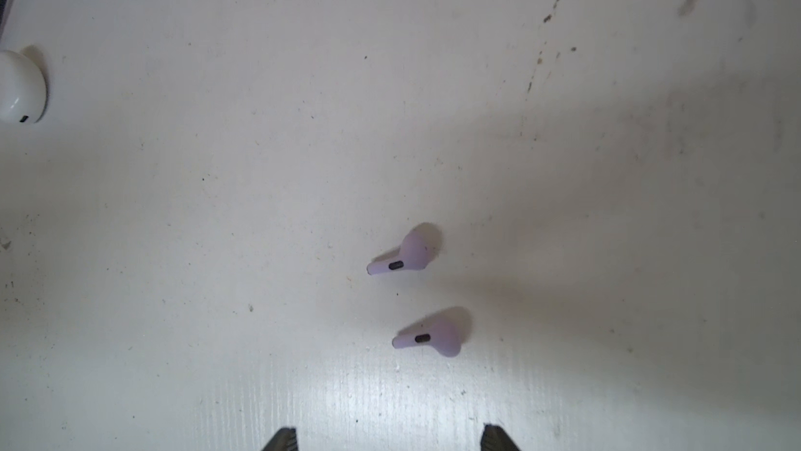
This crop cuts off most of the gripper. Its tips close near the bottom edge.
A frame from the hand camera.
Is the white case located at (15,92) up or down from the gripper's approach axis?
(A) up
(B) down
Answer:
(A)
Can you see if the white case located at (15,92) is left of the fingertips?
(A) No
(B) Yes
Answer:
(B)
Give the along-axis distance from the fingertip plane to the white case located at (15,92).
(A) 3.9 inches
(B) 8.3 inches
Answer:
(B)
